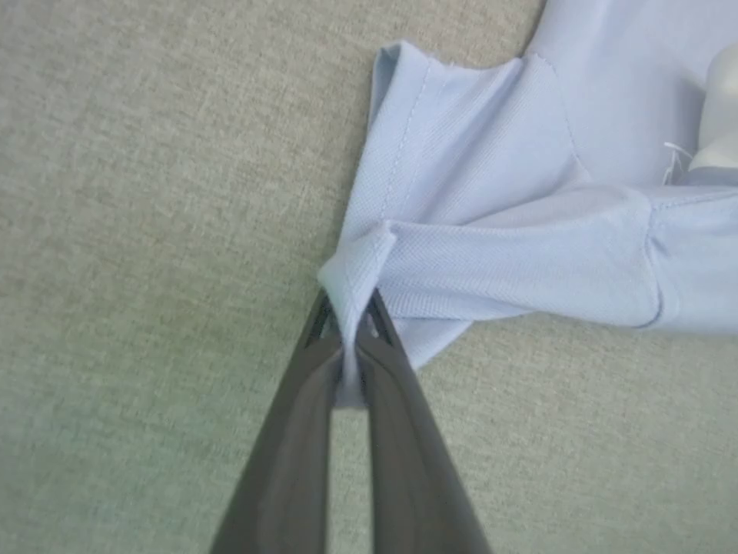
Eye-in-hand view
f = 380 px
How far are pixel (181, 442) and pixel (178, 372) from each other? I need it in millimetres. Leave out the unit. 21
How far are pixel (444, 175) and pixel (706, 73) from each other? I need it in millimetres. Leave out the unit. 169
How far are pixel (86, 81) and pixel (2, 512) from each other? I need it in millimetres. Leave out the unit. 119
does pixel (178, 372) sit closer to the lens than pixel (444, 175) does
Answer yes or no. Yes
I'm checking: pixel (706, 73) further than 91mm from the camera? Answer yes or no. Yes
